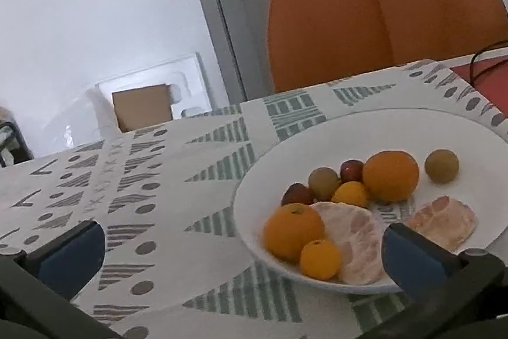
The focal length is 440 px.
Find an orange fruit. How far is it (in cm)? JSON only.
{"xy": [391, 174], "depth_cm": 29.9}
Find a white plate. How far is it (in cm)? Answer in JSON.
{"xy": [488, 184], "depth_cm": 27.2}
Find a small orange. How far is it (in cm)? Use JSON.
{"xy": [320, 260], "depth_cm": 24.4}
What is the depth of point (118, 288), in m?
0.308
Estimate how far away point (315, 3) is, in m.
0.772
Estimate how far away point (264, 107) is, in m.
0.553
